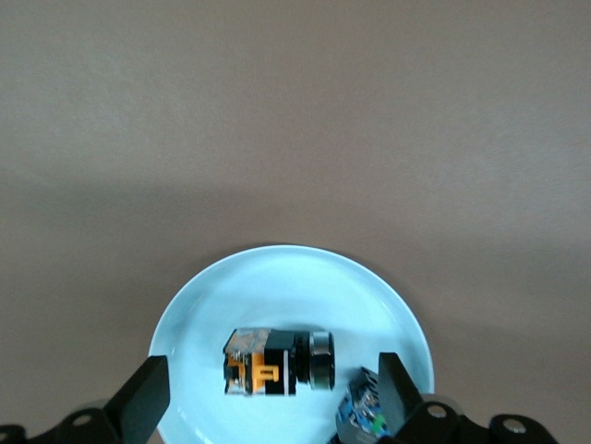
Need depth of the blue plate seen at x=277, y=287 from the camera. Give it in cm. Use a full sentence.
The picture puts the blue plate seen at x=277, y=287 at a depth of 23.7 cm.
Q: distance between the spot at x=333, y=252 and the spot at x=284, y=119 in cm? Use a full sentence.
From the spot at x=333, y=252 to the spot at x=284, y=119 it is 9.0 cm.
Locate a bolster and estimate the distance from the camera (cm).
I'd need a view that shows the bolster, and this one doesn't.
What's the distance from my viewpoint to the spot at x=500, y=233 in cm? Use a full sentence.
The spot at x=500, y=233 has a depth from the camera of 22.7 cm.
